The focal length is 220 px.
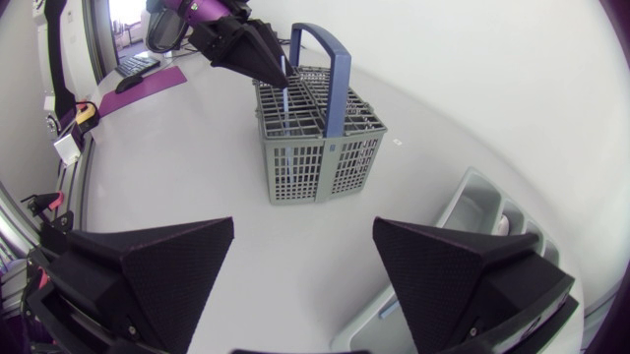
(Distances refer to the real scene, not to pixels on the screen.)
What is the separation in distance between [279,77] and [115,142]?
469mm

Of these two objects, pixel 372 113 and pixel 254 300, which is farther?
pixel 372 113

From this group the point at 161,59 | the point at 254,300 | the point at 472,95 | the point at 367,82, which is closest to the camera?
the point at 254,300

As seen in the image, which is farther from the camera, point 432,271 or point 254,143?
point 254,143

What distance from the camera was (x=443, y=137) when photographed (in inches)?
19.01

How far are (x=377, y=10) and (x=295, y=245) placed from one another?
0.74 m

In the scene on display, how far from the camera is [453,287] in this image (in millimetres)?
45

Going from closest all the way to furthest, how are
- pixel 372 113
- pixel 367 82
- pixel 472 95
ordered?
pixel 372 113 < pixel 472 95 < pixel 367 82

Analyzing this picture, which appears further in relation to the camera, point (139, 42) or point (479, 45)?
point (139, 42)

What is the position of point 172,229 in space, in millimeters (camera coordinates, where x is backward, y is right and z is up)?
(-62, -43, -21)

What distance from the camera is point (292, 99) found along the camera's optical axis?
294 millimetres

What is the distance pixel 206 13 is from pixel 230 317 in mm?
324

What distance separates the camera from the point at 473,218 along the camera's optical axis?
0.30 metres

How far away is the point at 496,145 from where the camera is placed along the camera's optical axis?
0.46 m

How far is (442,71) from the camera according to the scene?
523mm

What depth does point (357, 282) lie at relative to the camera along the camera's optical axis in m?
0.24

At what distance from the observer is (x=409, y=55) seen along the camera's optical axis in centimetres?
58.6

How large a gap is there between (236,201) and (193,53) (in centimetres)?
94.0

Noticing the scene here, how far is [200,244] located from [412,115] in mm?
599

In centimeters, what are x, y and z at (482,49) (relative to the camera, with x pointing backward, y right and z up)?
(-39.0, 46.4, 30.6)

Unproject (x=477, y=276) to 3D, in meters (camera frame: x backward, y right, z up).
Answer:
(-0.036, 0.041, -0.026)

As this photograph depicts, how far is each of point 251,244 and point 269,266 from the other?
3.8 centimetres

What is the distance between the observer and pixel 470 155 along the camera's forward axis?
43.9 centimetres
